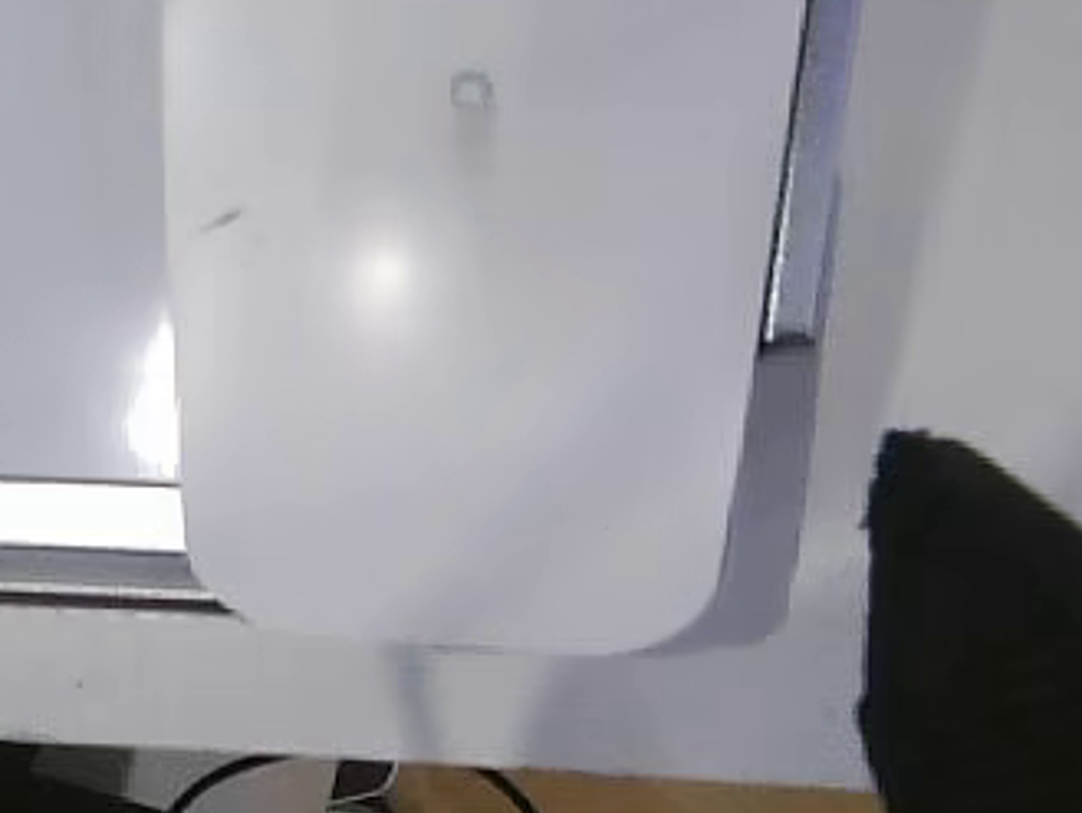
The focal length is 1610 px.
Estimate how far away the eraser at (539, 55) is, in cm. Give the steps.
True size: about 6.2 cm
Edges: (164, 4), (789, 89)
Size in the image = sqrt((789 - 164)^2 + (89 - 4)^2) = 631 px
Distance = focal length * true size / size in the image = 1610 * 6.2 / 631 = 15.8 cm
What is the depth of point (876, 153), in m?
0.204
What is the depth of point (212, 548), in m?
0.187
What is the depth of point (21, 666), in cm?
24.7
